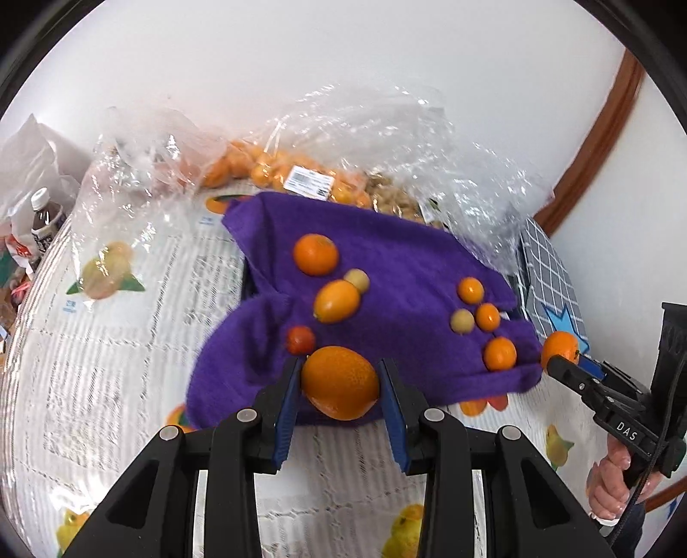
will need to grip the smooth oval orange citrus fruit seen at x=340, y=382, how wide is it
3.6 cm.
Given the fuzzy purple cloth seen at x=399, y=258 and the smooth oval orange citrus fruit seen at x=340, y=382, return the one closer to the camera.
The smooth oval orange citrus fruit.
